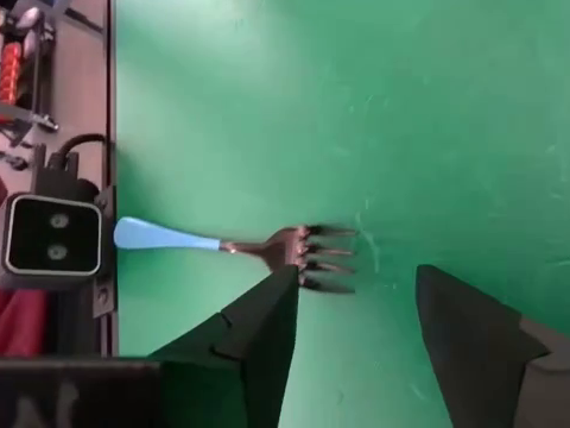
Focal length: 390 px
(1) how far do the fingers have to go forward to get to the fork
Measure in cm. No need to be exact. Number only.
Solution: 4
(2) Where does the fork sit laterally compared with the fingertips? Measure in cm. No need to be exact. Number only. Count right as positive.
Solution: -2
